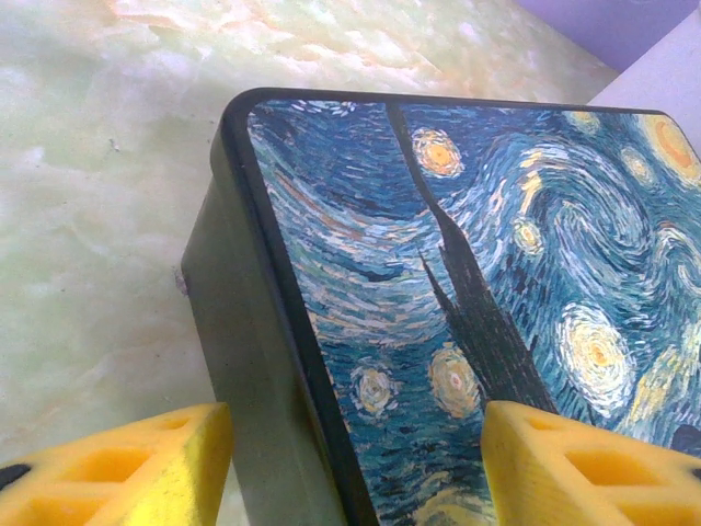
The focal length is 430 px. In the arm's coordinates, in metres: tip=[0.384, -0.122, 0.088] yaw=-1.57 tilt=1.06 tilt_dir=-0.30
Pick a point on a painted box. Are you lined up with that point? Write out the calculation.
Painted box: at (460, 252)
Spot straight below the gripper: (355, 397)
Gap right in the picture ~ 0.024 m
Gap up in the picture ~ 0.037 m
Picture right, in the arm's axes = (cos(yaw), sin(yaw)) = (cos(-1.57), sin(-1.57)) = (0.001, -1.000)
Picture up, in the arm's axes = (-sin(yaw), cos(yaw)) = (1.000, 0.001)
Move = gap right * picture right + gap up * picture up = 0.024 * (0.001, -1.000) + 0.037 * (1.000, 0.001) = (0.037, -0.024) m
New position = tip + move = (0.384, -0.122) + (0.037, -0.024) = (0.421, -0.146) m
Distance to move = sqrt(0.037**2 + (-0.024)**2) = 0.044 m
Lined up (within 0.02 m)? 0.044 >= 0.02, so no
